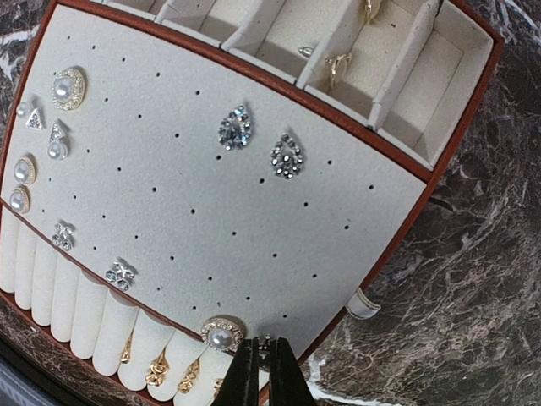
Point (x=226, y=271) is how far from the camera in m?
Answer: 0.091
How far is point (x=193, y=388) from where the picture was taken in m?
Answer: 0.109
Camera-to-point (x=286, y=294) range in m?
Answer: 0.091
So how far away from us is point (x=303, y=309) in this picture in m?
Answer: 0.092
